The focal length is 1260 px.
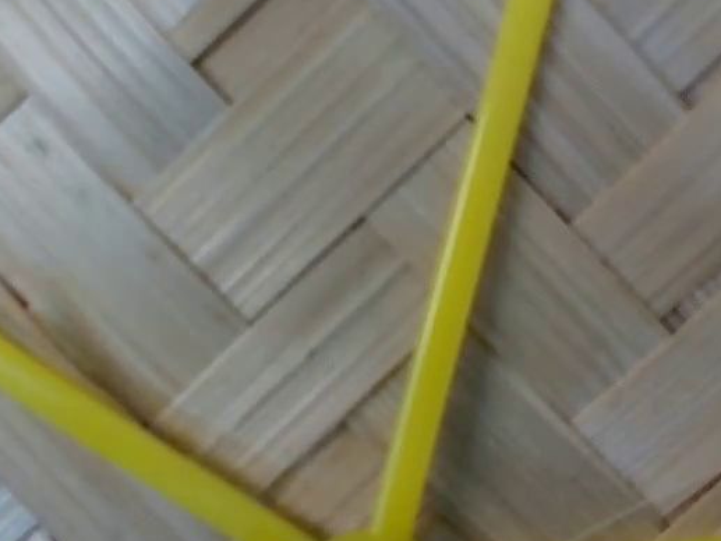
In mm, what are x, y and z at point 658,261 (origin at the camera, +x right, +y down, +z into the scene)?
(31, -1, 132)

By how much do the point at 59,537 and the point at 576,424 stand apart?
57mm

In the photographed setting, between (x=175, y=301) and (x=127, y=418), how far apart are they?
0.044ft

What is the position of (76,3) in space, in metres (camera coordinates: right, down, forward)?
(-0.029, -0.027, 0.131)

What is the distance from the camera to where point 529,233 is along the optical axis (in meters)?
0.13

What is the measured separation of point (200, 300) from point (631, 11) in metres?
0.05

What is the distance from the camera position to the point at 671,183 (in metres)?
0.13

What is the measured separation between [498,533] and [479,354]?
0.02 metres

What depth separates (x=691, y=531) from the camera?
0.430 feet

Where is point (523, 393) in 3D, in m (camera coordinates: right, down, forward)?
(0.017, 0.013, 0.131)

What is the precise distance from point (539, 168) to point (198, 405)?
43mm

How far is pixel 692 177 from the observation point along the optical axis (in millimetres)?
132

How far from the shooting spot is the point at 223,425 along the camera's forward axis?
0.427 ft

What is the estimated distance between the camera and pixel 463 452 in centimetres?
13.1

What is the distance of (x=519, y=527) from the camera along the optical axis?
0.435ft

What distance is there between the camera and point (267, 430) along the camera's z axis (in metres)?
0.13

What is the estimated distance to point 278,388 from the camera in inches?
5.05
